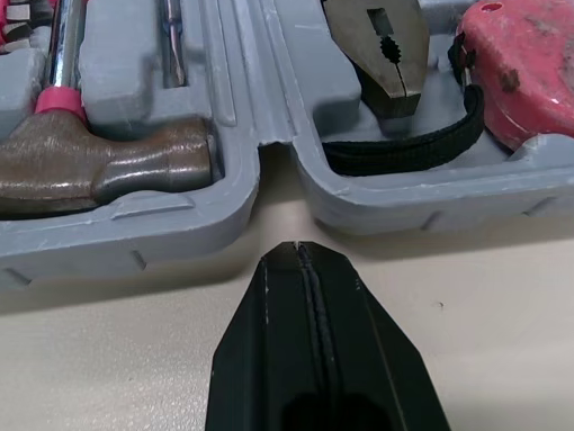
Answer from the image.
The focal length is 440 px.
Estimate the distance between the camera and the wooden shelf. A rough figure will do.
not visible
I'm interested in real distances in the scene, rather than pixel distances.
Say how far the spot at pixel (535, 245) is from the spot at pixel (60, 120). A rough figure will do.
117 millimetres
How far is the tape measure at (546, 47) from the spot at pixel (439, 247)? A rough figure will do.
57 millimetres
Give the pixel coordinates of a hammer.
(56, 161)
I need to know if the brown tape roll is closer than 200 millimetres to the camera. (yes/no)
no brown tape roll in this image
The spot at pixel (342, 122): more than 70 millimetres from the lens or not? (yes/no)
yes
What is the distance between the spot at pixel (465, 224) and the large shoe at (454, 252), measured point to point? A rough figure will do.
large shoe not found
